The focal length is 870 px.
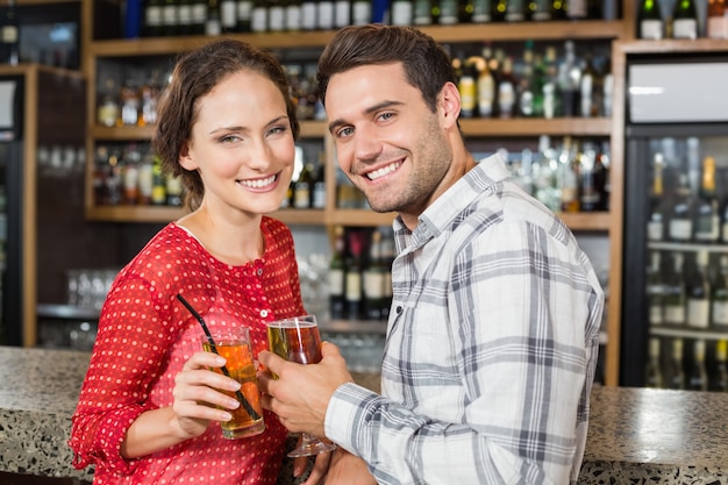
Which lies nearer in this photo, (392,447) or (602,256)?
(392,447)

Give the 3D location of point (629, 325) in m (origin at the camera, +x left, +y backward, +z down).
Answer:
(-1.16, -3.82, 0.36)

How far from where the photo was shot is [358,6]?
421 centimetres

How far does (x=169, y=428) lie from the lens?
1.34 metres

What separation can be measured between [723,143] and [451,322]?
10.2 feet

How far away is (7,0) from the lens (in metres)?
4.86

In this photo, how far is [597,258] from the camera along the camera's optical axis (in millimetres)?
4273

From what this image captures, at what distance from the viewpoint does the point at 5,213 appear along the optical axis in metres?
4.51

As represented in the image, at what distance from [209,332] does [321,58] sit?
474 millimetres

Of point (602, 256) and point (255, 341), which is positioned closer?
point (255, 341)

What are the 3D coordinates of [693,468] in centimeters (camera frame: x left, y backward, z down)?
(-53, -142, 37)

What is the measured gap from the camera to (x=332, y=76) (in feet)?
4.52

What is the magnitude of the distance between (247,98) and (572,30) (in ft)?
8.62

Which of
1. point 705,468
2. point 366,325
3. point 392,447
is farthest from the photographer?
point 366,325

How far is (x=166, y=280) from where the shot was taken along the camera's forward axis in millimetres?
1417

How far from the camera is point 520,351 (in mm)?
1089

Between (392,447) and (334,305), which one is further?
(334,305)

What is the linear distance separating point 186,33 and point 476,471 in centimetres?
389

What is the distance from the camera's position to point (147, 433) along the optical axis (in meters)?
1.35

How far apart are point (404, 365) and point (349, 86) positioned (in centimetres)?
43

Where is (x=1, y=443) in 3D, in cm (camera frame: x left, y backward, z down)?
(72, -175, 40)

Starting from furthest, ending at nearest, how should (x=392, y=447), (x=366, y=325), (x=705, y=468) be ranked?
(x=366, y=325), (x=705, y=468), (x=392, y=447)

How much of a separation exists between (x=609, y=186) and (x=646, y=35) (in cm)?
68
